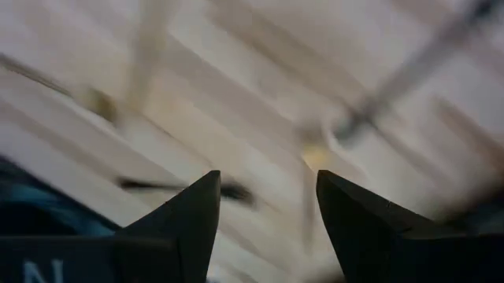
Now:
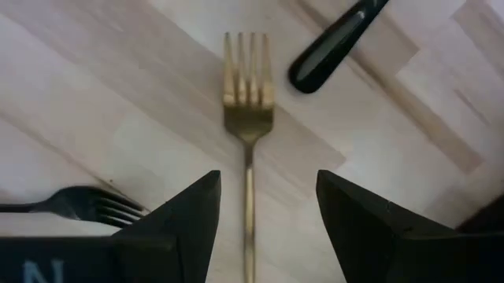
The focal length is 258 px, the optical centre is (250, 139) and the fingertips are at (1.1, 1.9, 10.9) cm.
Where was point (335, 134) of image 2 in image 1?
[357, 160]
